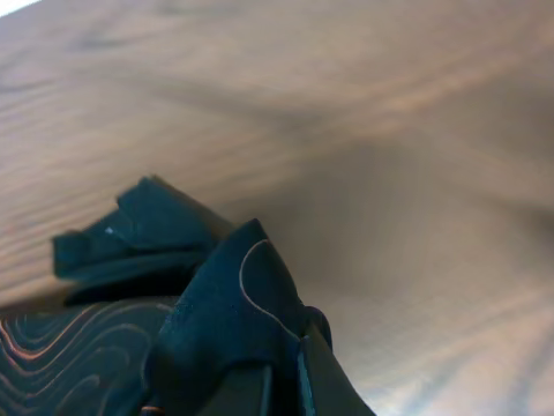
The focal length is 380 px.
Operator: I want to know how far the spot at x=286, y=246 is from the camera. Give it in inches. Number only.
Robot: 11.5
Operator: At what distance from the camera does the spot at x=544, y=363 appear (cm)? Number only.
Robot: 23.9
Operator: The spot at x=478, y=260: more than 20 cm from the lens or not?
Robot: yes
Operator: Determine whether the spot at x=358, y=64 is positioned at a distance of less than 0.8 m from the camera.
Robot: yes
